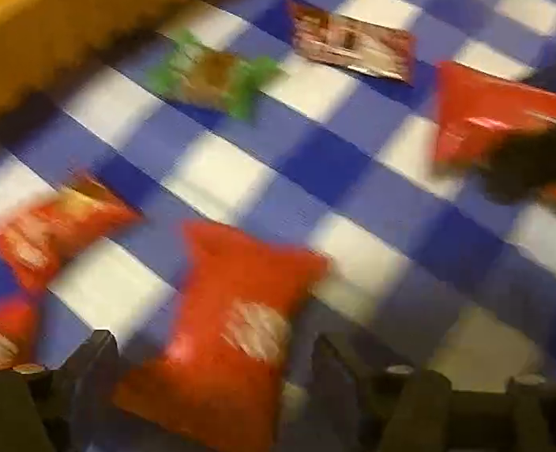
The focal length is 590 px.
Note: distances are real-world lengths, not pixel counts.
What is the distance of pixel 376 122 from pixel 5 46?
0.457 ft

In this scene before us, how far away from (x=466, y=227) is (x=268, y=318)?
0.080 metres

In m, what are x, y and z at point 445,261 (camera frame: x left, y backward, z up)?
(-0.056, -0.190, -0.012)

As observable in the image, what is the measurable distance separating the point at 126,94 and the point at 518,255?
0.523 feet

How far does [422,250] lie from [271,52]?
10.3cm

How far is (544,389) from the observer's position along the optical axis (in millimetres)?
93

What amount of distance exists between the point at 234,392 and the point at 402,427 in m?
0.075

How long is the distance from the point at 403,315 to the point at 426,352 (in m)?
0.014

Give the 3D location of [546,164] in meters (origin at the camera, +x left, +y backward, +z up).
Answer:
(-0.081, -0.164, 0.017)

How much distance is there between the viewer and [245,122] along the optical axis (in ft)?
0.713

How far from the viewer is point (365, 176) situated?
206 millimetres

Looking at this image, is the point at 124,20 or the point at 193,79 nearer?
the point at 193,79

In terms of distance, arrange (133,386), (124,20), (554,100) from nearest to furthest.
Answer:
(133,386) < (554,100) < (124,20)

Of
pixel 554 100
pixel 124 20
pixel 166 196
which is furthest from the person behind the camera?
pixel 124 20

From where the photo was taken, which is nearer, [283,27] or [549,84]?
[549,84]

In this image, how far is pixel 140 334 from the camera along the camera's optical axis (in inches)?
7.04

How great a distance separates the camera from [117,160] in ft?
0.693

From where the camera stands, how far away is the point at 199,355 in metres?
0.152

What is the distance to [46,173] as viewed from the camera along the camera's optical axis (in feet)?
0.686

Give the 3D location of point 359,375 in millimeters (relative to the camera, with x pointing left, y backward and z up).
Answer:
(-16, -108, -28)

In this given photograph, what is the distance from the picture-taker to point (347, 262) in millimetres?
191

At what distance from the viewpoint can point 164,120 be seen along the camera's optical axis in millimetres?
219
